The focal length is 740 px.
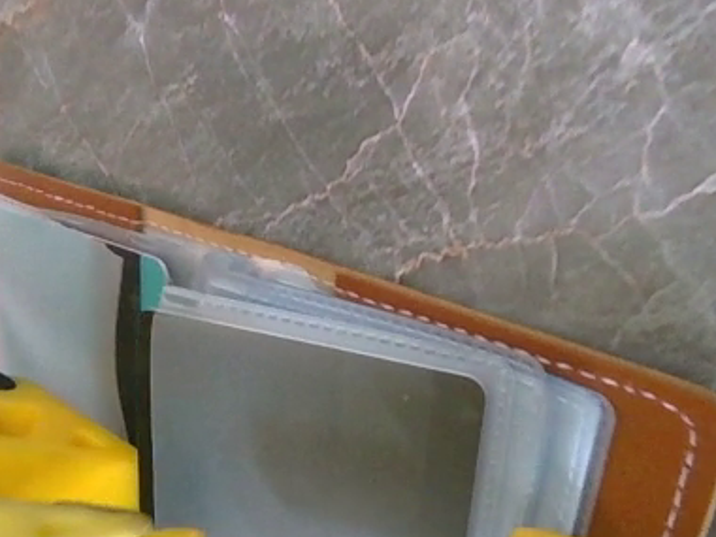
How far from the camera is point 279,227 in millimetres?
122

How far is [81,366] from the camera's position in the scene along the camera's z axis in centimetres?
15.2

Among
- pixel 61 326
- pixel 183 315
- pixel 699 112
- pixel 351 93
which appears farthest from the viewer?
pixel 61 326

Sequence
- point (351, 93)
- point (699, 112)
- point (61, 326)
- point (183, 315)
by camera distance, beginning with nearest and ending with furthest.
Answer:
point (699, 112)
point (351, 93)
point (183, 315)
point (61, 326)

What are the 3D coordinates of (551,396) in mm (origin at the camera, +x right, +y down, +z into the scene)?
(26, 17, 97)

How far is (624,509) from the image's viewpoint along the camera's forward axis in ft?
0.31

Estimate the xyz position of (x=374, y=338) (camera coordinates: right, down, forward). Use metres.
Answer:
(0.002, 0.011, 0.111)

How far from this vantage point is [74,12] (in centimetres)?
13.9

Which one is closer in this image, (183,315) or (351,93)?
(351,93)

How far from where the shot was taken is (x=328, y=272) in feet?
0.38

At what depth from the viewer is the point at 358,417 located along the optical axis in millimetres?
113

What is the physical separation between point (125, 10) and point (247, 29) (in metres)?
0.03

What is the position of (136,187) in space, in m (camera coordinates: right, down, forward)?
(-0.042, -0.015, 0.140)

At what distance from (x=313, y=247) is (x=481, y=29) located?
0.04 meters

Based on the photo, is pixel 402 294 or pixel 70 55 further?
pixel 70 55

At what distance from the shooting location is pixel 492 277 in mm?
102

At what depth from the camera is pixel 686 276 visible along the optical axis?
8.7 centimetres

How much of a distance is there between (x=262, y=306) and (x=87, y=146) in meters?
0.05

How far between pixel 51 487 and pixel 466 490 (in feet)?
0.22

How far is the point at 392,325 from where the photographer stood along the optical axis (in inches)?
4.33

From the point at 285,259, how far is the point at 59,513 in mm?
51

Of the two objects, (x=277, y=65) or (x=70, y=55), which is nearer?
(x=277, y=65)

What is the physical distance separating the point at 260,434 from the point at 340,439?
0.02 meters
